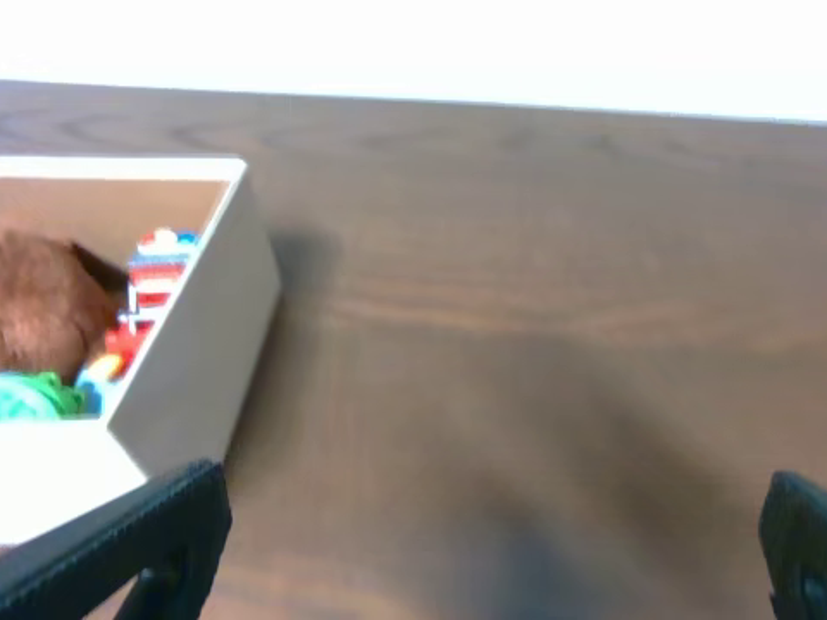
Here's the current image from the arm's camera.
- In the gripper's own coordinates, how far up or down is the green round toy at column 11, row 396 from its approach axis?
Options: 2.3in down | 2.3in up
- 2.3in down
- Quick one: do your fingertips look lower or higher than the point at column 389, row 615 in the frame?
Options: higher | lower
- higher
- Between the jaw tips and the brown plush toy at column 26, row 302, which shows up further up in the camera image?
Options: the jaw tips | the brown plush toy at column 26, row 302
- the brown plush toy at column 26, row 302
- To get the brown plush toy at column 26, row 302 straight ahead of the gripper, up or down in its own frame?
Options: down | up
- down
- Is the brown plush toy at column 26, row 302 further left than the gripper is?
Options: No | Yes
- Yes
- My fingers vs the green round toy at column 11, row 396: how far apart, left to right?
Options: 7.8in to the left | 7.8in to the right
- 7.8in to the left
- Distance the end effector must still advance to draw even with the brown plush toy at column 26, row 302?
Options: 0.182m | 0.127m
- 0.182m
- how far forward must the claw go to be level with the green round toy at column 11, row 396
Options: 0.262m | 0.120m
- 0.120m
